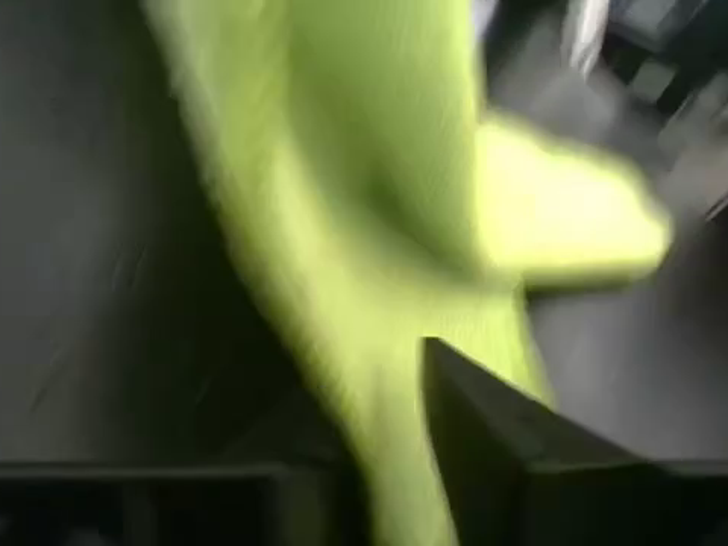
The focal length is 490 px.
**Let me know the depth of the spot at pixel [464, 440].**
7.8cm

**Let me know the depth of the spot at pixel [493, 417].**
6.9cm

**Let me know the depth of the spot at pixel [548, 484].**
5.4cm

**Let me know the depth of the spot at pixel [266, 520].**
3.6cm

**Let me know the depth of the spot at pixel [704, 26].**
51.5cm

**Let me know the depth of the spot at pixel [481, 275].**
13.5cm

